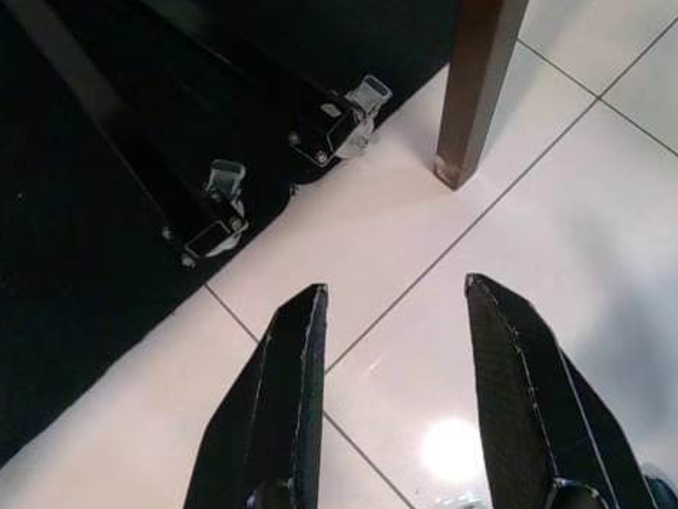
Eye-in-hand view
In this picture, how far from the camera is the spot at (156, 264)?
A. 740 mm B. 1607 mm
A
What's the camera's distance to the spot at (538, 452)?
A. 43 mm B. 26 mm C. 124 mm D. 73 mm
D
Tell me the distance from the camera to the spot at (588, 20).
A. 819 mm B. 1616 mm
A
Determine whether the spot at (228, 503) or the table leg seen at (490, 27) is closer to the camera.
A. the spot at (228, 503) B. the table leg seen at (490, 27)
A
